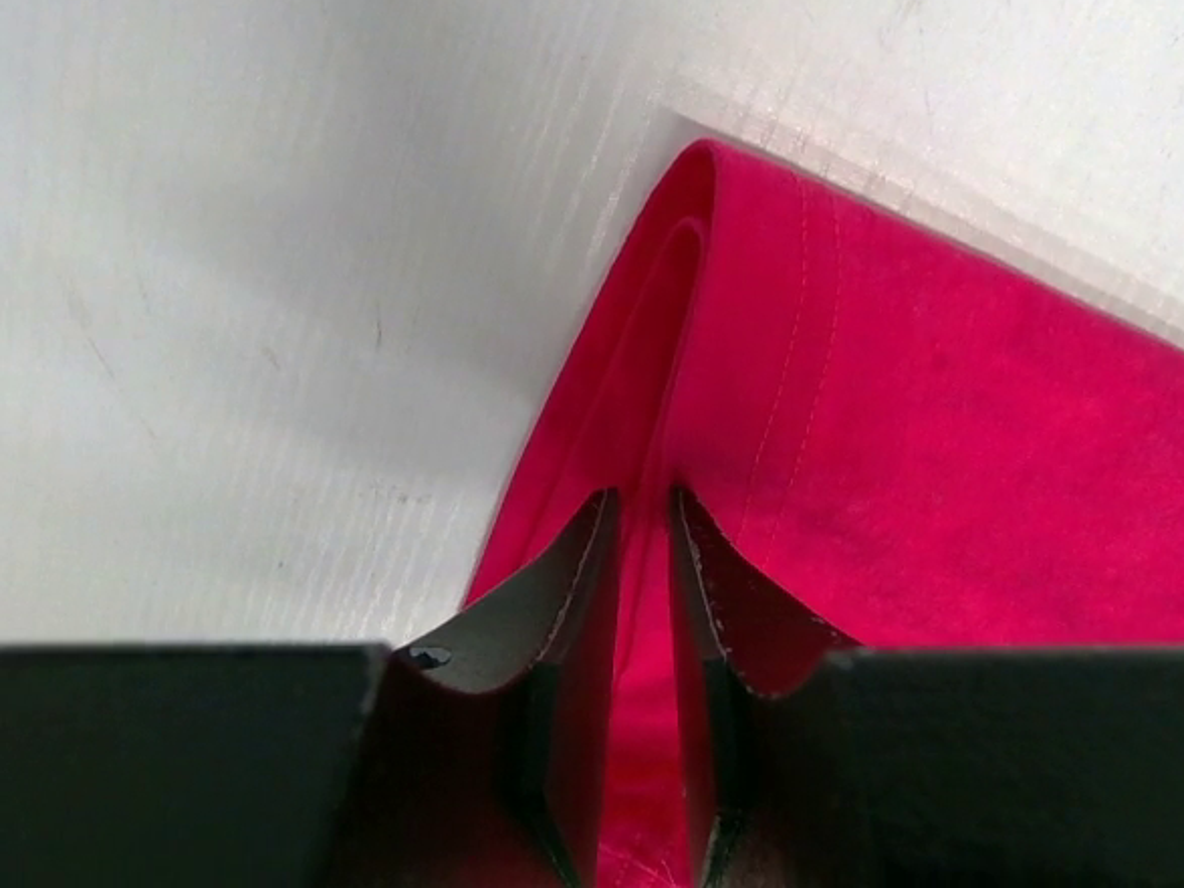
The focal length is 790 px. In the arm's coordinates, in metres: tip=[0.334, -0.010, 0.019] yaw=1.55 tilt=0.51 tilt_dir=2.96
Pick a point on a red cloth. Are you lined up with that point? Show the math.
Red cloth: at (942, 449)
Where the gripper would land: (640, 507)
Offset right in the picture ≈ 0.059 m
Offset up in the picture ≈ 0.010 m
Picture right, in the arm's axes = (cos(yaw), sin(yaw)) = (cos(1.55), sin(1.55)) = (0.021, 1.000)
Picture up, in the arm's axes = (-sin(yaw), cos(yaw)) = (-1.000, 0.021)
Move = offset right × picture right + offset up × picture up = 0.059 × (0.021, 1.000) + 0.010 × (-1.000, 0.021) = (-0.009, 0.059) m
Target = tip + move = (0.334, -0.010) + (-0.009, 0.059) = (0.325, 0.049) m
Distance to move = √((-0.009)² + 0.059²) = 0.060 m
Lined up (within 0.02 m)? 0.060 ≥ 0.02, so no
